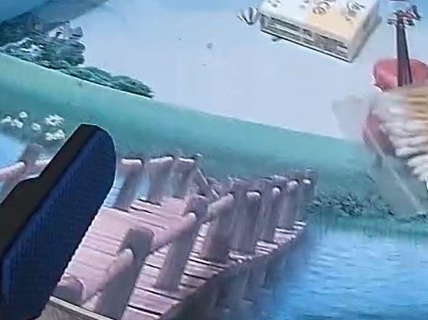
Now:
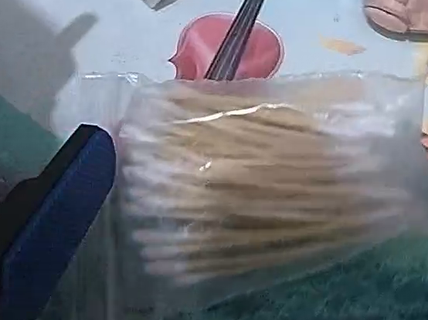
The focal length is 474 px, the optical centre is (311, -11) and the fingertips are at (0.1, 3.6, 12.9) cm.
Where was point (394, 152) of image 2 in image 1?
out of view
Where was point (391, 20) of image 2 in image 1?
out of view
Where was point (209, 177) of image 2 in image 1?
out of view
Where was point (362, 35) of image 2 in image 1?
out of view
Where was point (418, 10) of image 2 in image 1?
out of view
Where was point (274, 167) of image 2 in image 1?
out of view
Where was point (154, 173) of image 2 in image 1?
[412, 125]
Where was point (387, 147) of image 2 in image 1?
out of view
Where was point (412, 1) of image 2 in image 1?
out of view
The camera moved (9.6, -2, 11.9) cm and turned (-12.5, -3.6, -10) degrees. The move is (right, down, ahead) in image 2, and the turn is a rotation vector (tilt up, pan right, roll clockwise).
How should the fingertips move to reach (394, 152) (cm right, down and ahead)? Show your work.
Same point in image 1: out of view, so can't triangulate
Depth by eye ≈ 11.1 cm
Right of the camera ≈ 2.0 cm
Down from the camera ≈ 4.0 cm
From the fingertips = (right, down, depth) − fingertips = (2.0, 4.0, 11.1) − (0.1, 3.6, 12.9) = (1.9, 0.4, -1.8) cm
If I closed now, would that point be between the fingertips? yes
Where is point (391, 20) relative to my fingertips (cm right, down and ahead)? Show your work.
Same point in image 1: out of view, so can't triangulate
Depth by eye ≈ 16.3 cm
Right of the camera = (x − centre x) × depth / focal length = (391 − 311) × 16.3 / 474 = 2.8 cm
Down from the camera = (y − centre y) × depth / focal length = (20 − (-11)) × 16.3 / 474 = 1.1 cm
From the fingertips = (right, down, depth) − fingertips = (2.8, 1.1, 16.3) − (0.1, 3.6, 12.9) = (2.7, -2.5, 3.4) cm
If I closed now, would that point be between the fingertips? no
